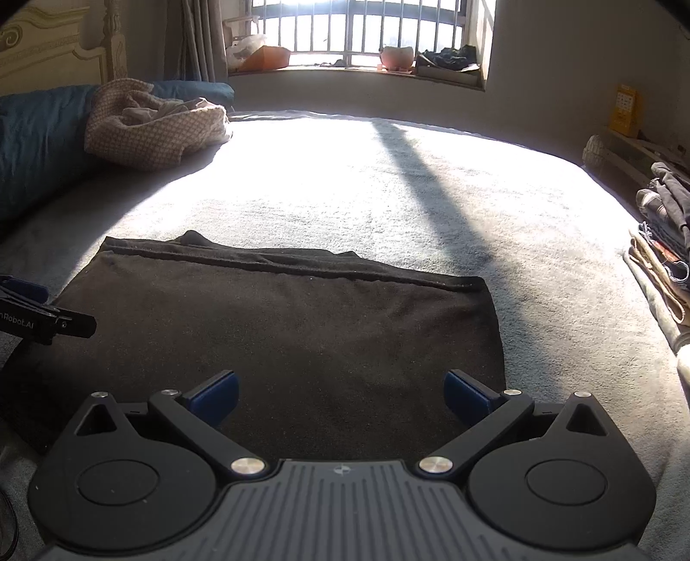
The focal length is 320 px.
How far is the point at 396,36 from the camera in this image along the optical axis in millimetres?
1665

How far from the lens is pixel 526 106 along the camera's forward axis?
1214 mm

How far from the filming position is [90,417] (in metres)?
0.064

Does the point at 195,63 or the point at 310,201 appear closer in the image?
the point at 310,201

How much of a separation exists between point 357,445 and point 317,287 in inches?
6.01

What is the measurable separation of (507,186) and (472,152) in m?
0.197

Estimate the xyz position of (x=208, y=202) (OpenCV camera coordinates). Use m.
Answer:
(-0.199, -0.140, 0.436)

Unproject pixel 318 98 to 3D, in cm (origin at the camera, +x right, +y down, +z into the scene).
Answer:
(-12.9, -105.2, 148.3)

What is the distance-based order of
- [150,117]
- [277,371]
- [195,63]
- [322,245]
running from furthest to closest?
[195,63] > [150,117] > [322,245] > [277,371]

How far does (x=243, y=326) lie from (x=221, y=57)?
1.814 meters

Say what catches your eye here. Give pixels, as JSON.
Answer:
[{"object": "blue pillow", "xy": [38, 139]}]

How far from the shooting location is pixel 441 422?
20.3cm

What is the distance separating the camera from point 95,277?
0.297m

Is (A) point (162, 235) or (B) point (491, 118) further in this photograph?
(B) point (491, 118)

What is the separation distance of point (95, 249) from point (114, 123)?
36.3 cm

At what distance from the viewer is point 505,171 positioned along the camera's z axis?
600mm

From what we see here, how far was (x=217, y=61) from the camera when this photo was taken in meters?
1.313

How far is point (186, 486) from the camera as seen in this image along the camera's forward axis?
47 mm
